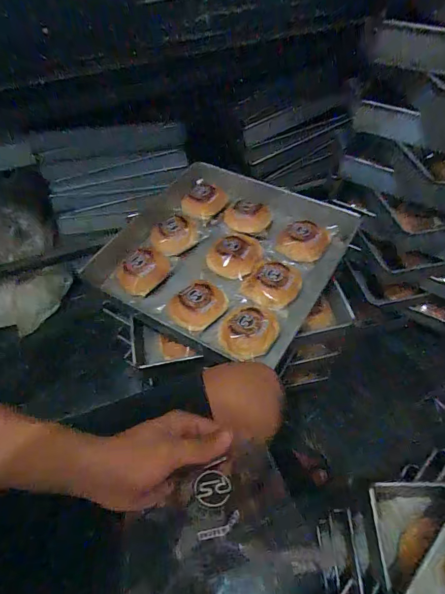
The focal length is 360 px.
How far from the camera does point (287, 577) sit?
1.945ft

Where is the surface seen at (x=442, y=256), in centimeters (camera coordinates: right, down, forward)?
(49.6, -9.1, 81.8)

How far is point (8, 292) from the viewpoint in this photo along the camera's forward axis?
109.2 cm

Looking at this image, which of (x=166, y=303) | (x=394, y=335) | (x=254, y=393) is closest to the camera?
(x=254, y=393)

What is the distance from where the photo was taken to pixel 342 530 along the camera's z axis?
629mm

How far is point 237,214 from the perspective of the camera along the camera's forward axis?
0.805 m

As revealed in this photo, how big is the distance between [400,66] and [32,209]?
94.7cm

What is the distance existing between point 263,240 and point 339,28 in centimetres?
37.8

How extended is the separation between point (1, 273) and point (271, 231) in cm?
82.8

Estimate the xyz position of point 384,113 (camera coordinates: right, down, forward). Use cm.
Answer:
(31.0, -35.2, 69.7)

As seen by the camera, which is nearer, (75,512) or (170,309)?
(75,512)

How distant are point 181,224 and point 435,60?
0.548 m

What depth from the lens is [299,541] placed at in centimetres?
62.7

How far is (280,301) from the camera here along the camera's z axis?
668mm

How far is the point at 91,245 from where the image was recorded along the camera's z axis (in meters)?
1.081

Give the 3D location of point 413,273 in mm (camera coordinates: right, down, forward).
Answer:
(456, -56, 870)

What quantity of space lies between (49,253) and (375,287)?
927 mm

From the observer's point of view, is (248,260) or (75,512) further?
(248,260)

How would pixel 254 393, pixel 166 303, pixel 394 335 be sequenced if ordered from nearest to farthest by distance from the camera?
1. pixel 254 393
2. pixel 166 303
3. pixel 394 335

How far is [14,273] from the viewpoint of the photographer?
1.084 meters

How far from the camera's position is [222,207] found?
2.663ft

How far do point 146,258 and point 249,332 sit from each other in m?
0.255

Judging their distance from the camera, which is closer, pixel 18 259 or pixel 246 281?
pixel 246 281
